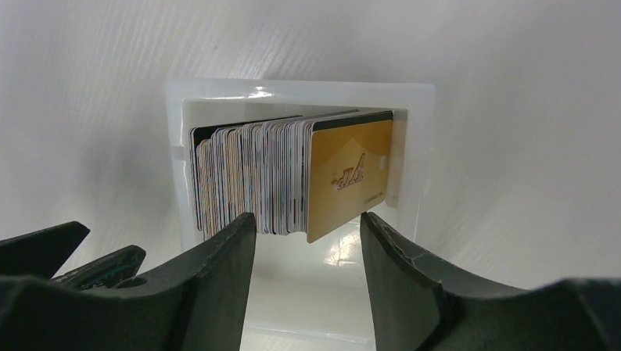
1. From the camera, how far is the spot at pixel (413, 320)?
7 cm.
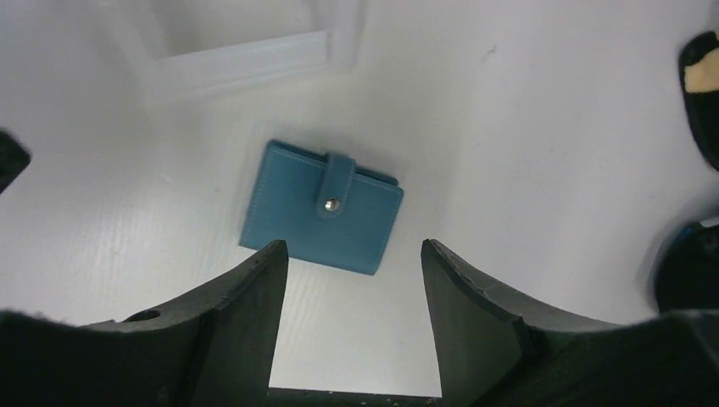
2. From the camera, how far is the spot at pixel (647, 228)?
38 cm.
